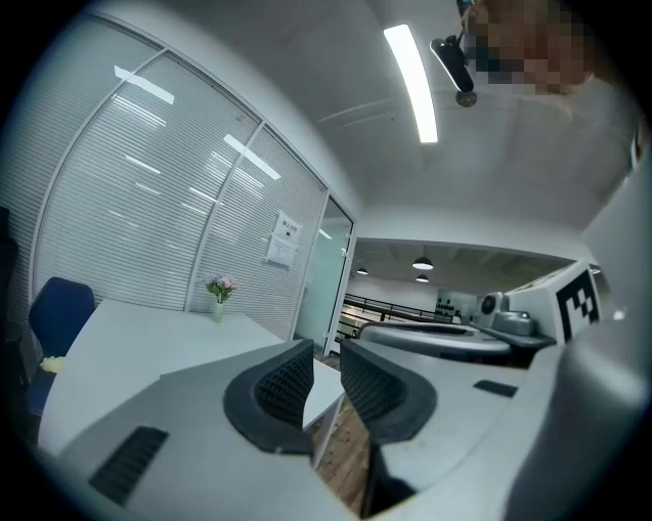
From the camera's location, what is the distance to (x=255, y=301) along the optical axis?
1267mm

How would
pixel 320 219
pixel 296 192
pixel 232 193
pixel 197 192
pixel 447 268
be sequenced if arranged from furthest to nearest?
pixel 447 268 > pixel 320 219 > pixel 296 192 > pixel 232 193 > pixel 197 192

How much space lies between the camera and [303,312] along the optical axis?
193.6 centimetres

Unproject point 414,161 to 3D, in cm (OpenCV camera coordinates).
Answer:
(159.6, -181.9, 229.2)

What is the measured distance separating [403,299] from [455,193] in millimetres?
3515

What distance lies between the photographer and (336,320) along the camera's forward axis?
8.034 feet

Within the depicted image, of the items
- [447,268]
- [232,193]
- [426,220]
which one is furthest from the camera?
[447,268]

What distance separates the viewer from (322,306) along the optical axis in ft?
7.43

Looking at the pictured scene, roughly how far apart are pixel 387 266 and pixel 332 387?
4.71m

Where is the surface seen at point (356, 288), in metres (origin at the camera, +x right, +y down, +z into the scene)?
(0.969, 0.874, 4.739)

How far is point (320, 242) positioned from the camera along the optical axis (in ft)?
6.79

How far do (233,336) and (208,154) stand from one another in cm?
121.6

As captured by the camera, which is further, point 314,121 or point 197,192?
point 314,121

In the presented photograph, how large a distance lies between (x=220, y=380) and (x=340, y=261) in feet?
8.24

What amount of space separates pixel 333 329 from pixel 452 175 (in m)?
3.41

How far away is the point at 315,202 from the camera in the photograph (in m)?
1.81

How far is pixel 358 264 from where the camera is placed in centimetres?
482.8

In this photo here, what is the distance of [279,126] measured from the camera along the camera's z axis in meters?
1.22

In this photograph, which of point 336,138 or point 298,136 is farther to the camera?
point 336,138

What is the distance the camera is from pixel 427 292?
4393 millimetres

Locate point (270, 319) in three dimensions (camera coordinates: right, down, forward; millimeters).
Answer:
(-548, 588, 1415)

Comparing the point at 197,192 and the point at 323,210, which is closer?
the point at 197,192

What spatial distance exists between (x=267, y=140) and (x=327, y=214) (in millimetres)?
1201
